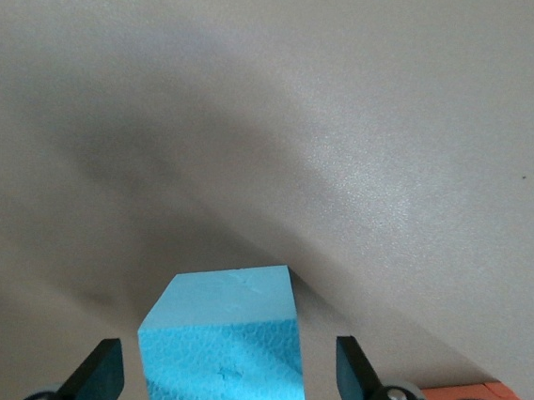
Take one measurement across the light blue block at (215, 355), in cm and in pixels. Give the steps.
Real size ≈ 5.7 cm
Opposite edges: (142, 362), (299, 349)
Apparent size = √((299 - 142)² + (362 - 349)²) = 158 px
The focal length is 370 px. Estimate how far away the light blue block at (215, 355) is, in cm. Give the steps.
Depth = focal length · real size / apparent size = 370 · 5.7 / 158 = 13.3 cm
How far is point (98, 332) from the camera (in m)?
0.197
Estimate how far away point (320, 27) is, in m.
0.167
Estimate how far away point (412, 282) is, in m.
0.186
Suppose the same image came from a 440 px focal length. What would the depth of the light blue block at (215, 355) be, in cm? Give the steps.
Depth = focal length · real size / apparent size = 440 · 5.7 / 158 = 15.9 cm
